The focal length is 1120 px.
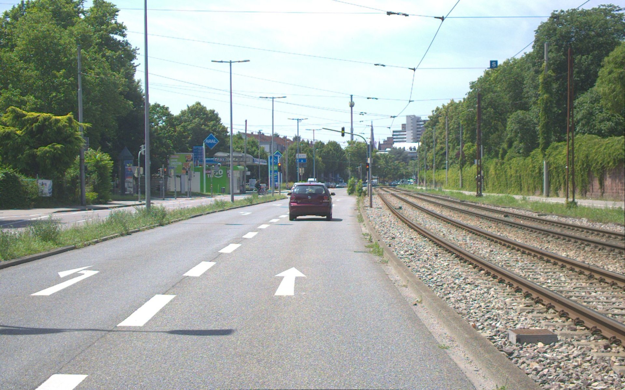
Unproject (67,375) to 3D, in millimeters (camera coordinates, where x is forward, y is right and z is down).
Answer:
(8262, -1797, 1363)

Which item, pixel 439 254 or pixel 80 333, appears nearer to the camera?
pixel 80 333

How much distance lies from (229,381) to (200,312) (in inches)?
178

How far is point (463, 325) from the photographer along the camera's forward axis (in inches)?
416

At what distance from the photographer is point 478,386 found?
8.06m

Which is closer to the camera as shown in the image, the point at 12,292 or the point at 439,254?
the point at 12,292

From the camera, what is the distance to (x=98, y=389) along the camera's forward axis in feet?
25.9

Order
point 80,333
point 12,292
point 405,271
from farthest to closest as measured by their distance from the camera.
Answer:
point 405,271 > point 12,292 > point 80,333

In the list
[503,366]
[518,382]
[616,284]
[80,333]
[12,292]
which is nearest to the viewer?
[518,382]

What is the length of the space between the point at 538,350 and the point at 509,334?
2.36 feet

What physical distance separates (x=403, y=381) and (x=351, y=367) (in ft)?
2.00

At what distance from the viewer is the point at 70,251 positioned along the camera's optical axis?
2301cm

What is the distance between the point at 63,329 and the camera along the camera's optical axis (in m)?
10.9

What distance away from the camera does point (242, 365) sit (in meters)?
8.80

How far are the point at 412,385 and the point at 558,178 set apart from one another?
69159mm

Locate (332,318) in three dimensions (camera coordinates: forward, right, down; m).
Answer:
(12.13, 0.24, 1.37)

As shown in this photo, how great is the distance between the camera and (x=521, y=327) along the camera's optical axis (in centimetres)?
1071

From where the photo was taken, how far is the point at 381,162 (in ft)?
199

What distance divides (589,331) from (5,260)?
1169cm

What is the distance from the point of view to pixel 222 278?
17.2m

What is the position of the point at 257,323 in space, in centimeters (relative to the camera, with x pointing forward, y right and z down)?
(1145, -54, 135)

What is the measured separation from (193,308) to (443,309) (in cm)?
291

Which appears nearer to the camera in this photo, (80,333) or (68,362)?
(68,362)
